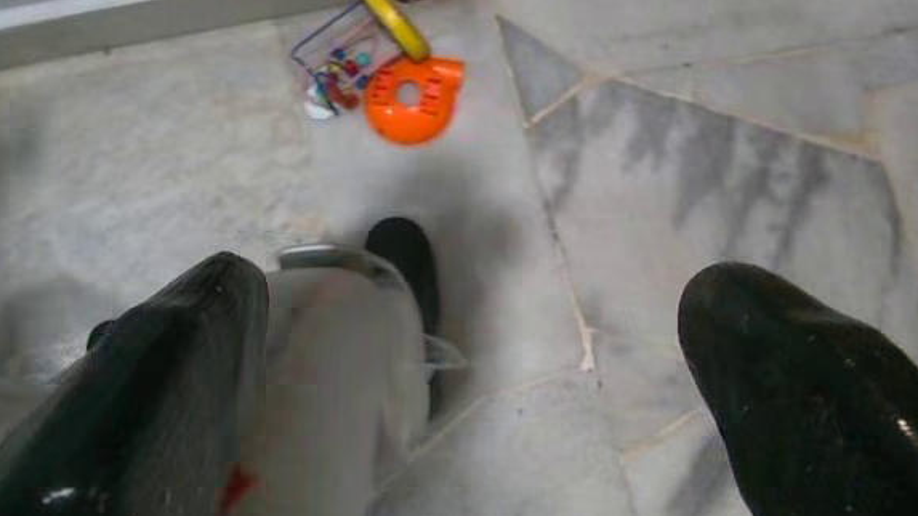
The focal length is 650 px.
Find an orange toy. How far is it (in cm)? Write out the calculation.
Position in the image: (404, 124)
Opposite edges: (366, 100), (454, 100)
Size in the image = 454 - 366 = 88 px
Physical size ~ 8.5 cm
Distance from the camera = focal length * physical size / size in the image = 650 * 8.5 / 88 = 62.8 cm
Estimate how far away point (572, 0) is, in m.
0.64
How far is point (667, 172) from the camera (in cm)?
63.5
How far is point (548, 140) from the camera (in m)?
0.64
